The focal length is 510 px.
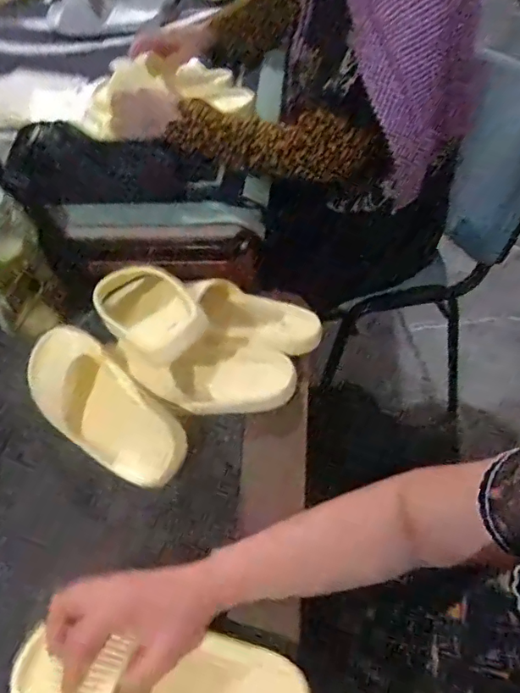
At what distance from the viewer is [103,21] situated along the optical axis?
3.787ft

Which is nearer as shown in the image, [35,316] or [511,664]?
[511,664]

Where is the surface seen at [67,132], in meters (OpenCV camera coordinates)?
(-0.272, -0.302, 0.722)

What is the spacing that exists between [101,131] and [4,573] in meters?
0.711

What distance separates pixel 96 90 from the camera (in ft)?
3.228

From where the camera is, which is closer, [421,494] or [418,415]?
[421,494]

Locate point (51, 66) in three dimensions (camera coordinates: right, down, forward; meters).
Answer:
(-0.480, -0.644, 1.178)

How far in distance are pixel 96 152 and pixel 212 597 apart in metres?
0.611

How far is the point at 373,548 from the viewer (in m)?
0.448

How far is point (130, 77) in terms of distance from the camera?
2.775 feet

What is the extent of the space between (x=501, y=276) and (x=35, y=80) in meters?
1.333

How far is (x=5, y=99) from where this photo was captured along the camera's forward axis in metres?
1.046

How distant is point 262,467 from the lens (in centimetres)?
62.5

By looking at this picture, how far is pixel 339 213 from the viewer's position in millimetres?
889

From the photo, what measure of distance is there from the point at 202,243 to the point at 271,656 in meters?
0.497

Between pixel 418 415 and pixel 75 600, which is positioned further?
pixel 418 415

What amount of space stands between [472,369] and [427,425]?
1.300ft

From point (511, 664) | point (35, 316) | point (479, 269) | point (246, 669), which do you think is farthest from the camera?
point (479, 269)

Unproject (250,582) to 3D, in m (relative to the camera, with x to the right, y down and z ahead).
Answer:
(-0.009, 0.207, 0.449)

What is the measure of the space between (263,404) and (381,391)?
841 mm

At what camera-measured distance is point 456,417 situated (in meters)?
1.262

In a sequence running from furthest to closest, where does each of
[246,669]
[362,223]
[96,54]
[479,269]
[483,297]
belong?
1. [483,297]
2. [96,54]
3. [479,269]
4. [362,223]
5. [246,669]

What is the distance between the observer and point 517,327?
1.512 m
